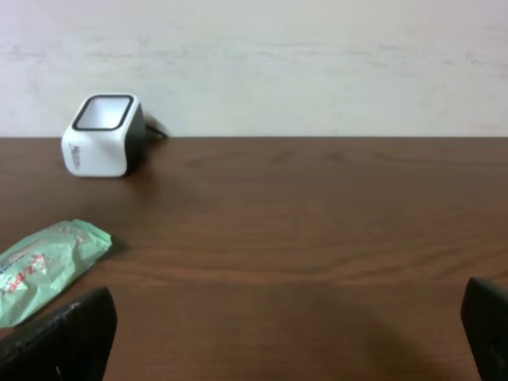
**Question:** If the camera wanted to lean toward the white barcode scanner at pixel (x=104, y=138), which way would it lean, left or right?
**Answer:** left

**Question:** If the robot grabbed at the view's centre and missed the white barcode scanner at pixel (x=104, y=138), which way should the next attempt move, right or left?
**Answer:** left

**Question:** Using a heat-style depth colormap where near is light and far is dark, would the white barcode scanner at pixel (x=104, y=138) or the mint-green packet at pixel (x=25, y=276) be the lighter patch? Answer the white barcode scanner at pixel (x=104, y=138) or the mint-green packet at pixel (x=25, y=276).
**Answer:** the mint-green packet

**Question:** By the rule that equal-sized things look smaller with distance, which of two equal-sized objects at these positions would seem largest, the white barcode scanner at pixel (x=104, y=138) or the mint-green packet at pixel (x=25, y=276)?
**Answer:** the mint-green packet

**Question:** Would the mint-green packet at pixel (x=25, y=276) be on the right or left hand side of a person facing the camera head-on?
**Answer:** right

